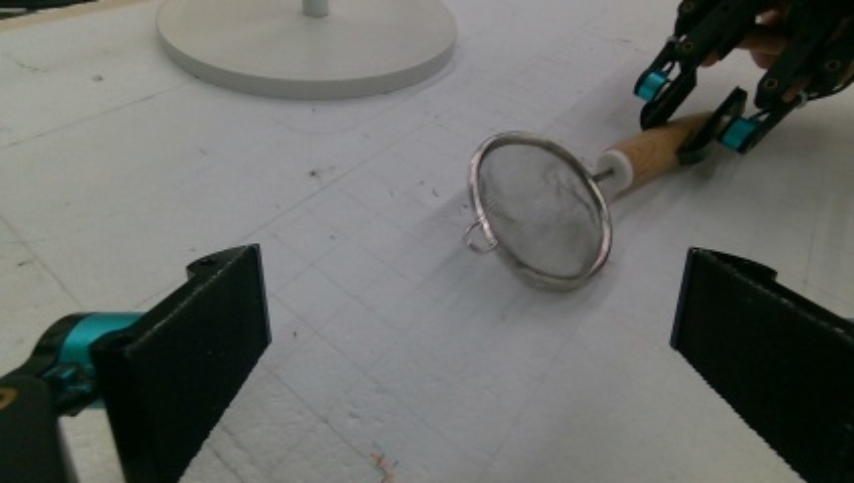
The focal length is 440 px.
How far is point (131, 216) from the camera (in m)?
0.182
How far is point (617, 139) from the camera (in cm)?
26.7
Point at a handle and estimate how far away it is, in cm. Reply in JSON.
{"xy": [641, 157], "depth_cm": 21.6}
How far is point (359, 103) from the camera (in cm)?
26.4
